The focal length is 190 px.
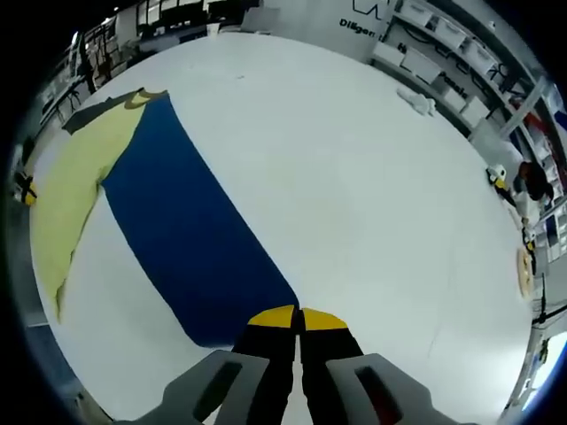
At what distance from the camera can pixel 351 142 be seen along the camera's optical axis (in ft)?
0.832

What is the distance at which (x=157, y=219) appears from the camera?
0.146m

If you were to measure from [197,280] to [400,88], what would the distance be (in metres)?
0.857

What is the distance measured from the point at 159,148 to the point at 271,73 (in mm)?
304

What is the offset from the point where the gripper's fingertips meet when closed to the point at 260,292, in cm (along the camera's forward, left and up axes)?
(1.0, 3.8, 0.0)

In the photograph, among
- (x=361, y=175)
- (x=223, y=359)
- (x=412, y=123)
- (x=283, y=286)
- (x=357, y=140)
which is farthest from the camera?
(x=412, y=123)

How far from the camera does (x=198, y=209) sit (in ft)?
0.524

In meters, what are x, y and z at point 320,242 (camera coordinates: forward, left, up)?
(0.180, -0.026, -0.020)

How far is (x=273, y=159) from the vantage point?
0.694ft

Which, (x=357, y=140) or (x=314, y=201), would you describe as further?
(x=357, y=140)

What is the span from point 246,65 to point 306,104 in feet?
0.795

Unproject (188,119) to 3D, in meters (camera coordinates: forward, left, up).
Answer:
(0.222, 0.161, 0.157)

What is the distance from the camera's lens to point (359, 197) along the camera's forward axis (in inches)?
8.36

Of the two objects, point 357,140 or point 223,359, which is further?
point 357,140

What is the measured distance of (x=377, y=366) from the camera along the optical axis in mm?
46

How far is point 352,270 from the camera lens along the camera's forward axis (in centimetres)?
17.3

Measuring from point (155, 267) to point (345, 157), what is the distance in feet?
0.841

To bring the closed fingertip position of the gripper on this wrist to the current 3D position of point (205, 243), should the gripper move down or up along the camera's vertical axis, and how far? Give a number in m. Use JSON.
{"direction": "up", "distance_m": 0.036}

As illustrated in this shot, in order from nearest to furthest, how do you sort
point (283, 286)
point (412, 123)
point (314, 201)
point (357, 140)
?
point (283, 286), point (314, 201), point (357, 140), point (412, 123)

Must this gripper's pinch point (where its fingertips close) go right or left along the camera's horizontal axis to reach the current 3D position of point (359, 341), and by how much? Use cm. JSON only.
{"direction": "right", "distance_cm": 5.1}

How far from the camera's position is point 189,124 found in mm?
217

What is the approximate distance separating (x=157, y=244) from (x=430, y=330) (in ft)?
1.033

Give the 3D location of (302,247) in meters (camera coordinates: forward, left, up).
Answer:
(0.174, -0.008, -0.024)

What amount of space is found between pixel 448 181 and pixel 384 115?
0.199 m

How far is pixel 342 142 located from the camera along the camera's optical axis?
0.251 m

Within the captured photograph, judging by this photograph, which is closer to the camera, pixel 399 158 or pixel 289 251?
pixel 289 251

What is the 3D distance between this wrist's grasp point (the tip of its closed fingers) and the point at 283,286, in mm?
25
